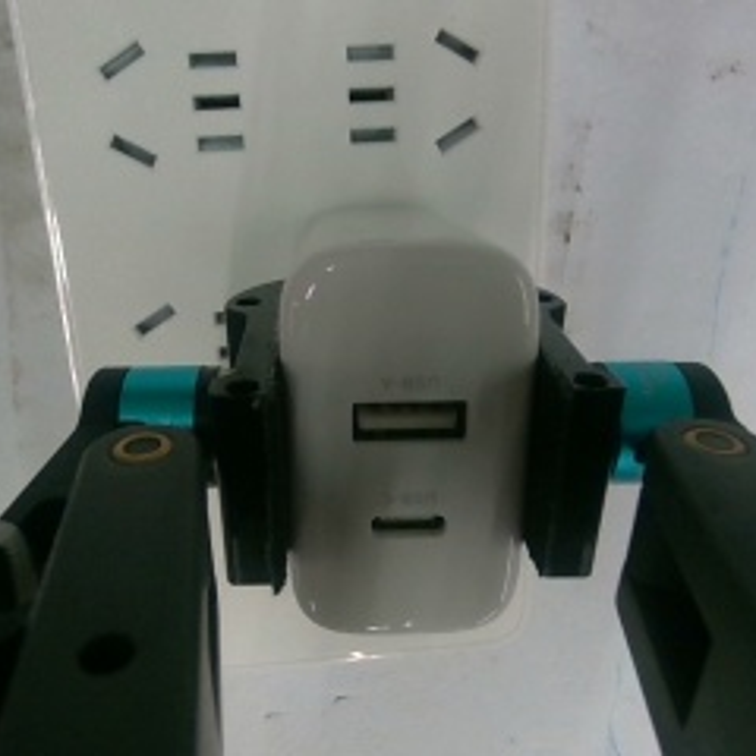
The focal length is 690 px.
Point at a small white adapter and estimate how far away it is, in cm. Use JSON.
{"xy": [411, 300], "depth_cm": 7.0}
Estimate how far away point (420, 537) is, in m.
0.073
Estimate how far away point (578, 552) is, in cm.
7.2
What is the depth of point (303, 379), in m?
0.071
